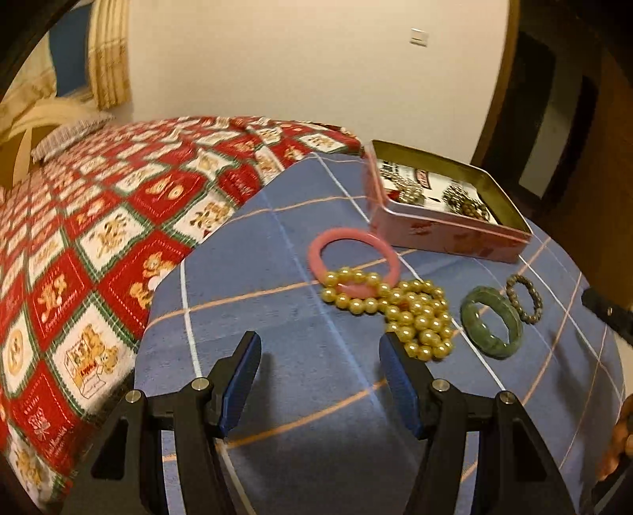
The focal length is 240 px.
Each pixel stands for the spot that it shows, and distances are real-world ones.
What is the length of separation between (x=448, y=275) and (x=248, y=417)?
198 mm

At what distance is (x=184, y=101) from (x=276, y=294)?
7.034 feet

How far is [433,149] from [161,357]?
4.740 ft

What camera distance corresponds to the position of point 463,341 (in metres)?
0.158

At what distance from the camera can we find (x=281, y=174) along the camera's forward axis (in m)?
0.272

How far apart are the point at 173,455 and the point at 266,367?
7.9 centimetres

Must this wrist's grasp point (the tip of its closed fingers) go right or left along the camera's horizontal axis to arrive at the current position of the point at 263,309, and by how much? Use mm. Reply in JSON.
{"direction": "left", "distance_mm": 37}

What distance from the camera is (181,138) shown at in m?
0.392

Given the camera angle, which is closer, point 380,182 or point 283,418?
point 283,418

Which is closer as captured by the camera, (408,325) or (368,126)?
(408,325)

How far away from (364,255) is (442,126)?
4.154 ft

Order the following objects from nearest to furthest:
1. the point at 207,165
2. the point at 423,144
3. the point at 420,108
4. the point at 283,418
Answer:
the point at 283,418 → the point at 207,165 → the point at 420,108 → the point at 423,144

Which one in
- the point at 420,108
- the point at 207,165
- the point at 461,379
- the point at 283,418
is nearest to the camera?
the point at 283,418

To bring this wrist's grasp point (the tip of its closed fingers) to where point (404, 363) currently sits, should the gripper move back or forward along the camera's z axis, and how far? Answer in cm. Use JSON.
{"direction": "back", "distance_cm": 4.3}

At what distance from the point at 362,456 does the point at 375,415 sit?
27 mm

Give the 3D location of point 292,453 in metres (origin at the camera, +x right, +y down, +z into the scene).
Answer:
(-0.014, 0.094, 0.101)

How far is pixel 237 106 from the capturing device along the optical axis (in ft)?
4.394

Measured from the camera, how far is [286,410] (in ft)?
0.384

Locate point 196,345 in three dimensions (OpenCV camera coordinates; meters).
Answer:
(-0.074, 0.044, 0.130)

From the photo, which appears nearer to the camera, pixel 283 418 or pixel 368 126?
pixel 283 418

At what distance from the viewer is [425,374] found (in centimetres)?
8.0

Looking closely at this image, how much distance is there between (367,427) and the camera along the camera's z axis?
11.6 cm

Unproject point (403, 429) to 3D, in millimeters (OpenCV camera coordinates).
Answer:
(50, 91, 115)

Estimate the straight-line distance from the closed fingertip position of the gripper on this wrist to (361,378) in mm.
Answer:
40

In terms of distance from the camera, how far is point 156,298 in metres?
0.151

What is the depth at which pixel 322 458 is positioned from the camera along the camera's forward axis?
101 mm

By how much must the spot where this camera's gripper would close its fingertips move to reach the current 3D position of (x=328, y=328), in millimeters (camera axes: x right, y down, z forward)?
(7, 2, 28)
